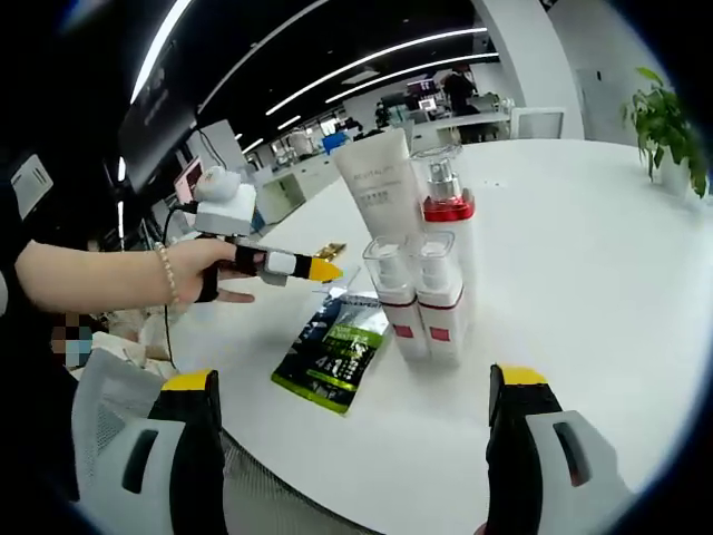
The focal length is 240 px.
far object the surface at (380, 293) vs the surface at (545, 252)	The surface at (545, 252)
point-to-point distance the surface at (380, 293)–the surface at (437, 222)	66 mm
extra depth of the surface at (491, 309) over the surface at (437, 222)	56 mm
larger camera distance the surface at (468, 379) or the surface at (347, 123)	The surface at (347, 123)
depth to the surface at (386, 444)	151 mm
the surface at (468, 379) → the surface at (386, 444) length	88 mm
